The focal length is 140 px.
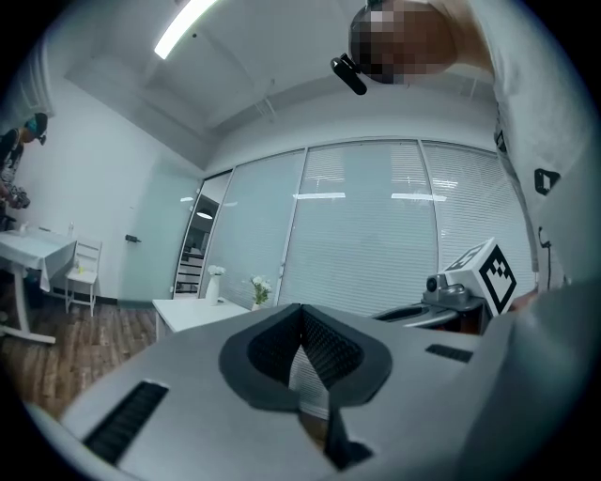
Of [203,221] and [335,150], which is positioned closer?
[335,150]

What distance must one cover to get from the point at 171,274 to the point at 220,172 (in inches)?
74.19

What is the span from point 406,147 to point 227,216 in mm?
2012

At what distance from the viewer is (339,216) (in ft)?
3.443

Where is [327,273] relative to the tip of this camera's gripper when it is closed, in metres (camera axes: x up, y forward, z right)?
(-0.195, 0.862, 0.184)

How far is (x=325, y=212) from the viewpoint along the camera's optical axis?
1105 mm

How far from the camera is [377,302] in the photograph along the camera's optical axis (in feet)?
2.601

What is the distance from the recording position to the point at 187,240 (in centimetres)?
218.7

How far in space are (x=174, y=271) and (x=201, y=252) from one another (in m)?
0.690

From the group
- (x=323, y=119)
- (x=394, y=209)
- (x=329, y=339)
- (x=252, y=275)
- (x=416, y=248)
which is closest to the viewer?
(x=329, y=339)

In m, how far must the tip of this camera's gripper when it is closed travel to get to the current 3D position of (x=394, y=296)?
0.934

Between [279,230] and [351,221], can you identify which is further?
[279,230]

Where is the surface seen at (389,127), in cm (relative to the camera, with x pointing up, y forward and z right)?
(111.7, 104.9, 89.0)

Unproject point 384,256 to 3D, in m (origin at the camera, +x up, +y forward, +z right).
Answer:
(-0.120, 0.850, 0.560)

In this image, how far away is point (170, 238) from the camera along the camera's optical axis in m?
1.805

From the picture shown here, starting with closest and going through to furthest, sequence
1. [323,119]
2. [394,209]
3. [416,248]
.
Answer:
[416,248]
[394,209]
[323,119]

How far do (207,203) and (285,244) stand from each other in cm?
233.0

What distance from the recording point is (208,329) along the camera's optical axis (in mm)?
64

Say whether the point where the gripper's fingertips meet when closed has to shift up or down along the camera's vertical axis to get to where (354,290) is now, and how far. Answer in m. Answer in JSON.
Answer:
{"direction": "down", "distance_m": 0.292}

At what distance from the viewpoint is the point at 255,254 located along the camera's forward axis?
1263 millimetres

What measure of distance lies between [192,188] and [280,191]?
1.899 meters

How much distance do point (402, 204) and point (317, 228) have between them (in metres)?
0.663

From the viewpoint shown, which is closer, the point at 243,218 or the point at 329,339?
the point at 329,339

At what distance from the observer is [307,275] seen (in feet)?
3.365

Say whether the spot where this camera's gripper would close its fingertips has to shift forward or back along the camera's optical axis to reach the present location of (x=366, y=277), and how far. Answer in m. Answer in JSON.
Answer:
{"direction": "forward", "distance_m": 0.754}

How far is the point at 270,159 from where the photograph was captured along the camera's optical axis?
157.0 cm

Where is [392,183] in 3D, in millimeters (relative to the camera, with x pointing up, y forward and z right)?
(431, 944, 715)
